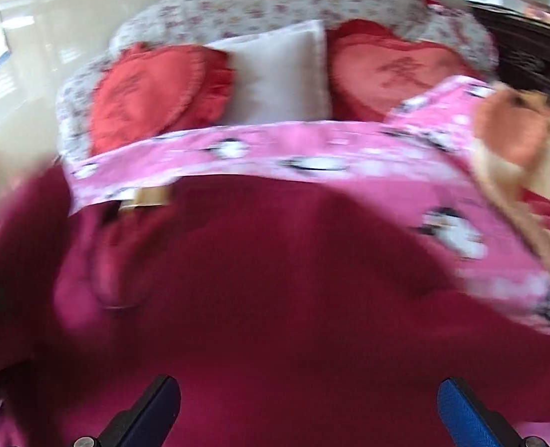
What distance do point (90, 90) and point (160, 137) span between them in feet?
1.899

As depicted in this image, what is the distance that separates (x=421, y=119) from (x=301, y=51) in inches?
15.18

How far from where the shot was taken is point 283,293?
0.168 metres

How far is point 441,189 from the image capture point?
213 mm

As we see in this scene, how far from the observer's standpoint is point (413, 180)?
0.716 feet

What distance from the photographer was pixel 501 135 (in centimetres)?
25.7

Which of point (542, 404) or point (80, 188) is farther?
point (80, 188)

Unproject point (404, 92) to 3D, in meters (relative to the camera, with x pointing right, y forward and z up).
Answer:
(0.275, 0.607, 0.309)

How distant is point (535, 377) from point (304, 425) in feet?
0.489

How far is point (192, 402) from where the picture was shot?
0.148m

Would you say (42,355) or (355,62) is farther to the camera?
(355,62)

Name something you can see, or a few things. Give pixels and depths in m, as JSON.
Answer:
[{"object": "dark red fleece sweater", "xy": [282, 316], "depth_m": 0.161}, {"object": "pink penguin blanket", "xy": [352, 162], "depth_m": 0.244}, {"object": "white pillow", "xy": [282, 72], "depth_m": 0.628}]

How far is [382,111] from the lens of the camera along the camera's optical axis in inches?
25.42

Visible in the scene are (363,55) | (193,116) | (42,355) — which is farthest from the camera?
(363,55)

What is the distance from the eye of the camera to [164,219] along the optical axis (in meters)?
0.227

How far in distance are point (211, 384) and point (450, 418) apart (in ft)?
0.409

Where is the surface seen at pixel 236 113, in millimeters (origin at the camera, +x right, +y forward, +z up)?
(-81, 610, 232)

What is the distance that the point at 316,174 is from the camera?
0.777 ft
